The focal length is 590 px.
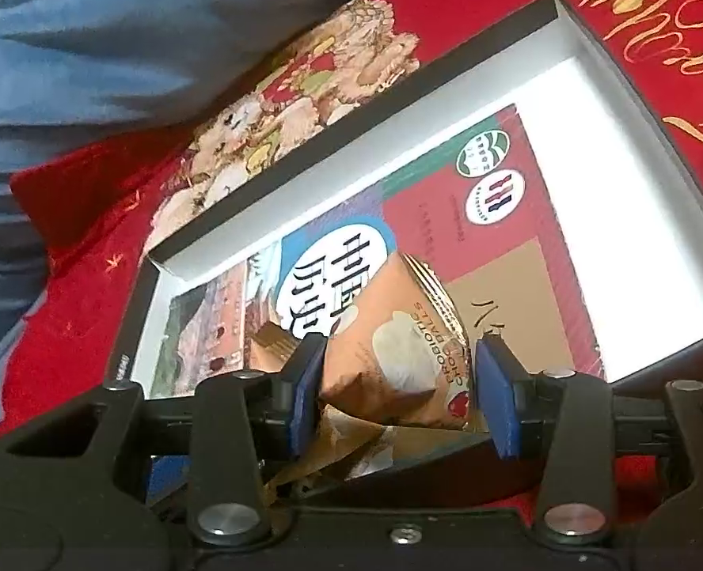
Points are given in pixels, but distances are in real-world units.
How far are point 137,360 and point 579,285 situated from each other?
0.911 feet

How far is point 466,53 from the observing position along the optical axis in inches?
11.42

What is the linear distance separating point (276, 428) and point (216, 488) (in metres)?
0.030

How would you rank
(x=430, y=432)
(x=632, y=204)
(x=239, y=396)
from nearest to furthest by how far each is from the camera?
(x=239, y=396)
(x=430, y=432)
(x=632, y=204)

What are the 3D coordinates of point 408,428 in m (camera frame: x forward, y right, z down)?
(0.148, 0.014, 0.037)

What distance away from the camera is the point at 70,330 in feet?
1.717

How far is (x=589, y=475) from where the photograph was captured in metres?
0.066

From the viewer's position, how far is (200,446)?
0.254 feet

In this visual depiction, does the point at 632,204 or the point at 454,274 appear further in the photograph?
the point at 454,274

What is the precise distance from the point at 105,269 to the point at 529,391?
0.528 metres

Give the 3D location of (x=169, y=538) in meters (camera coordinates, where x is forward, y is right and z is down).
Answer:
(0.057, -0.020, 0.027)

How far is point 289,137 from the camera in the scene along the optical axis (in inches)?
18.04

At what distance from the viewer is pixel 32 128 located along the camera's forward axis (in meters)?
0.561

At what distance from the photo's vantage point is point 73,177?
0.591m

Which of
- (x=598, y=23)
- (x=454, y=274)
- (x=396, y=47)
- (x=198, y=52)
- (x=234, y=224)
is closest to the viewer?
(x=454, y=274)

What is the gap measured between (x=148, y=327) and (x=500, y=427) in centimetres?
32.5

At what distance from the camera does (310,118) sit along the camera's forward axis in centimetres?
45.7

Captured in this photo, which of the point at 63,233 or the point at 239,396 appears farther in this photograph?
the point at 63,233

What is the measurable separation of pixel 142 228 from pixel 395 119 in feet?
1.048

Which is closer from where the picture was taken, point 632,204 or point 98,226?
point 632,204

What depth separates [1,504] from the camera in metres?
0.057

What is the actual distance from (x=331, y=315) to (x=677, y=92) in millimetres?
193

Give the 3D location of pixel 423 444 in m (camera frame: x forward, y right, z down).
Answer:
(0.149, 0.018, 0.041)
